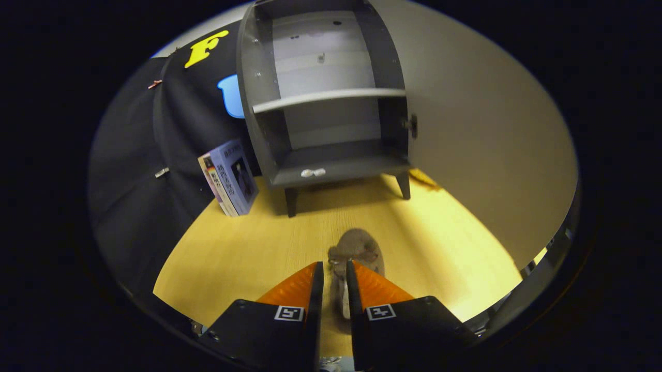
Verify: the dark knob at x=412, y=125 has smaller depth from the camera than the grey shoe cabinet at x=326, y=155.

yes

